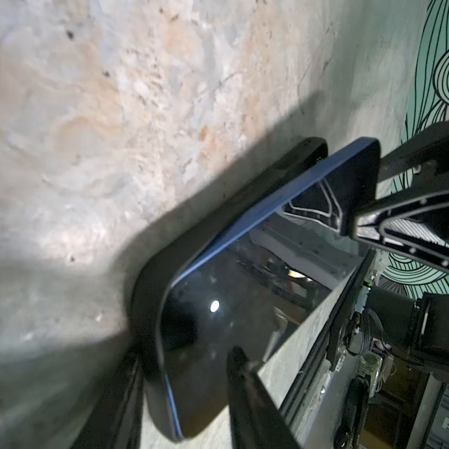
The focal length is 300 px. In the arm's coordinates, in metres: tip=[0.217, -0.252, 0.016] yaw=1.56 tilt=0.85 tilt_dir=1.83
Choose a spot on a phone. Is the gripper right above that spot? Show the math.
Phone: at (225, 332)
Where the gripper would land: (181, 363)
Gap right in the picture ≈ 0.019 m
Gap up in the picture ≈ 0.002 m
Picture right, in the arm's axes = (cos(yaw), sin(yaw)) = (cos(1.56), sin(1.56)) = (0.011, 1.000)
Picture up, in the arm's axes = (-sin(yaw), cos(yaw)) = (-1.000, 0.011)
Move = gap right · picture right + gap up · picture up = 0.019 · (0.011, 1.000) + 0.002 · (-1.000, 0.011) = (-0.002, 0.019) m
Target = tip + move = (0.217, -0.252) + (-0.002, 0.019) = (0.215, -0.233) m
Distance to move = √((-0.002)² + 0.019²) = 0.019 m
Lined up (within 0.02 m)? 0.019 < 0.02, so yes
